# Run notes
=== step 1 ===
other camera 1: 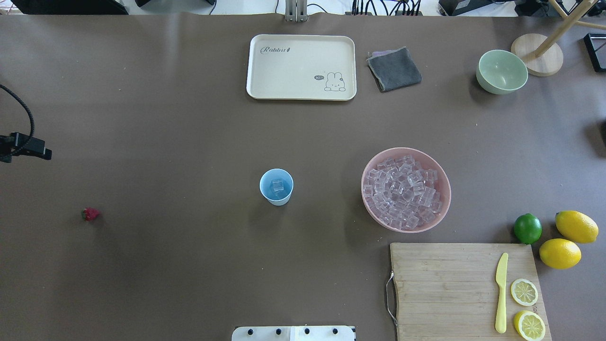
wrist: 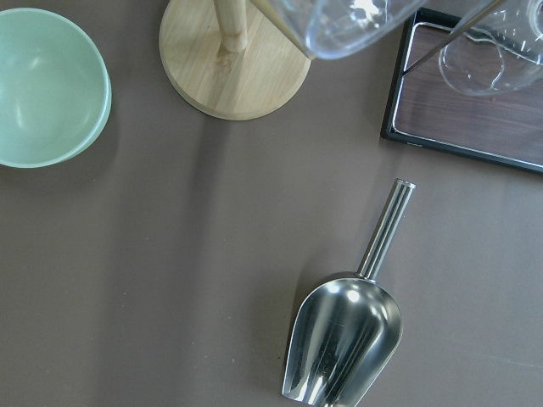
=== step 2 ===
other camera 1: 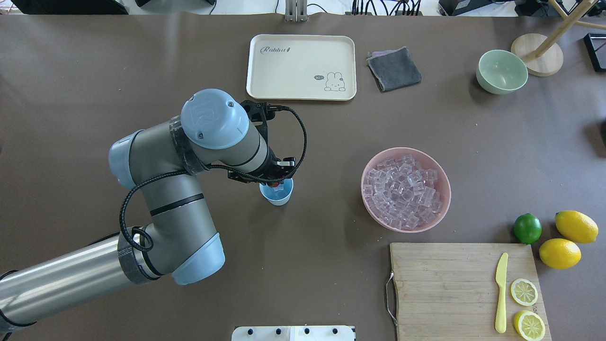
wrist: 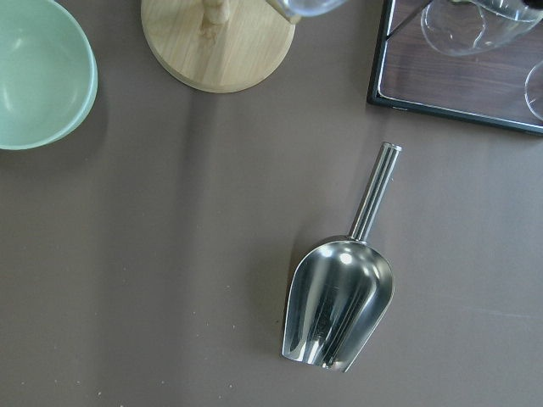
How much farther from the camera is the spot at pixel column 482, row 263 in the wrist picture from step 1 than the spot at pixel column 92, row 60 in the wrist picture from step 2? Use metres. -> 0.075 m
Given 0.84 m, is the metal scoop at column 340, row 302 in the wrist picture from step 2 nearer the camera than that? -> yes
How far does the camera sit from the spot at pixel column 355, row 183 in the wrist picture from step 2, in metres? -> 0.407 m
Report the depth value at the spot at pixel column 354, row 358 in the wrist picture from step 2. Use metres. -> 0.399 m
